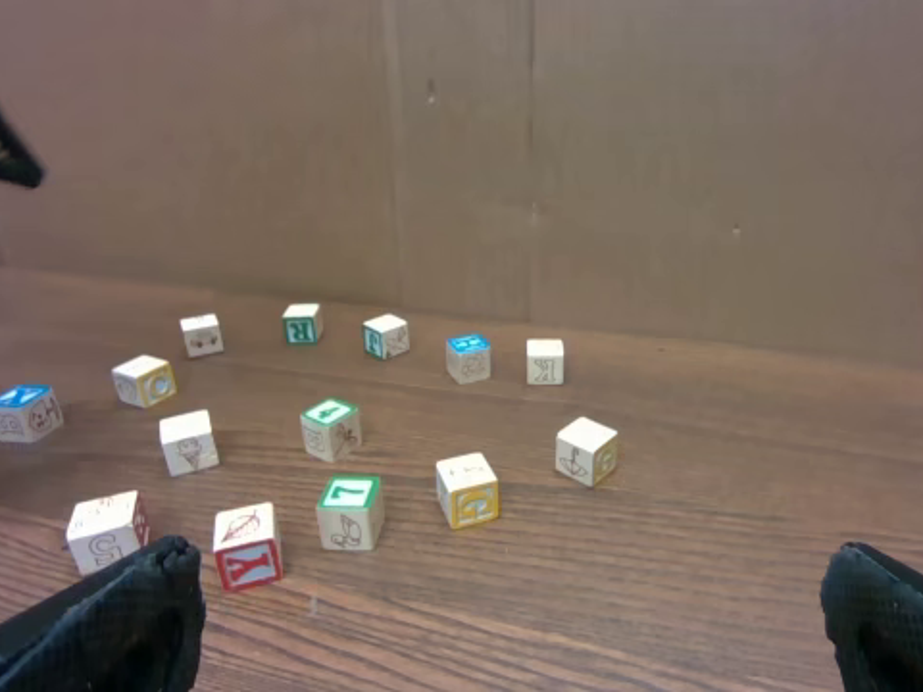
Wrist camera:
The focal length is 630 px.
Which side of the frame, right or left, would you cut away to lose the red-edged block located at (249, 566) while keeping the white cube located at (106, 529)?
Right.

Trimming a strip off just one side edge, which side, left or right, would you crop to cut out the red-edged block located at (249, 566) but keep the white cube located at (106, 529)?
Right.

